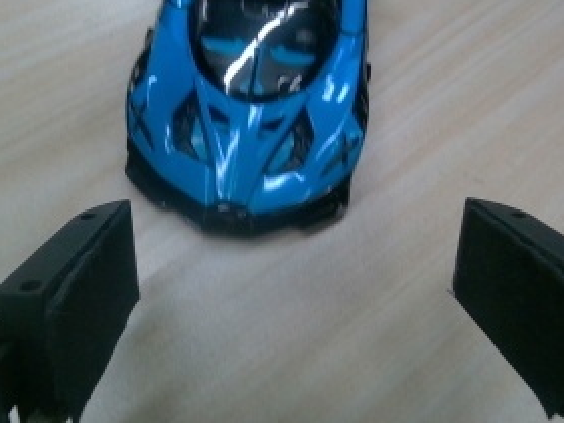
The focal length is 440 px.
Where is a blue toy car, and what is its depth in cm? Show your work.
Position in the image: (246, 93)
Endpoints: (127, 92), (365, 92)
Span in the image = 365 - 127 = 238 px
Real span: about 6.8 cm
Depth = focal length * real span / span in the image = 440 * 6.8 / 238 = 12.6 cm
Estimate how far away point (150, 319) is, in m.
0.117
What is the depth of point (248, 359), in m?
0.115
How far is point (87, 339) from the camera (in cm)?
7.2
